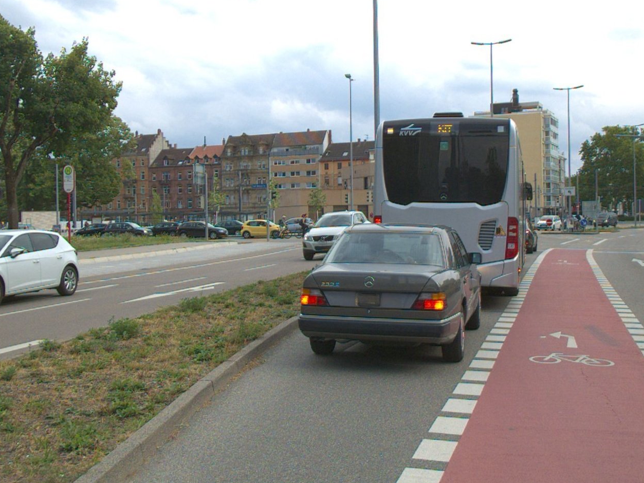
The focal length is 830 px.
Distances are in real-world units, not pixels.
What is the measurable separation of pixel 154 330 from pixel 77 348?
1743 mm

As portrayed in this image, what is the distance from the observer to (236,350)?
8856 mm

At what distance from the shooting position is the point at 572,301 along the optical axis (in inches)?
618

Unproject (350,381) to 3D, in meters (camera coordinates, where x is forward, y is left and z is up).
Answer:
(8.04, -0.27, -1.28)

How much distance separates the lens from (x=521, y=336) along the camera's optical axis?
11.0 metres

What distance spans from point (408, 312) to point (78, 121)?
35.2 meters

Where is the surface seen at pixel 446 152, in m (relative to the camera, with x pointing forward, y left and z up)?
(14.25, -2.14, 1.46)

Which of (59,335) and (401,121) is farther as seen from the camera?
(401,121)

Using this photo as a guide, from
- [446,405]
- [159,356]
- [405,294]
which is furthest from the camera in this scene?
[159,356]

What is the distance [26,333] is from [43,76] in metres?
31.3

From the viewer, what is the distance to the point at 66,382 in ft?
23.9

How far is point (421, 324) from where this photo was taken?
8145mm

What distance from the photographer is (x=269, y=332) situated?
10.4m

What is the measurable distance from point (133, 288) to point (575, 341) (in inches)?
470

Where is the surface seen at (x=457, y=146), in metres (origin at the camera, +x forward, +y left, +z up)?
(14.20, -2.32, 1.55)

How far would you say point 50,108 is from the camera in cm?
3905

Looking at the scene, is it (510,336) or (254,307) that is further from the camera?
(254,307)

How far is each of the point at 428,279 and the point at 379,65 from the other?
17185mm

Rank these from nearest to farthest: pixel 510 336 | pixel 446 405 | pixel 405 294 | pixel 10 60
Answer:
pixel 446 405 → pixel 405 294 → pixel 510 336 → pixel 10 60

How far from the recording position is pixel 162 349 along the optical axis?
9312mm

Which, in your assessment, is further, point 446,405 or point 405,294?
point 405,294

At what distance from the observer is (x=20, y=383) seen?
7.17m

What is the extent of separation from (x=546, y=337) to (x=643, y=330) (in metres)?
1.76
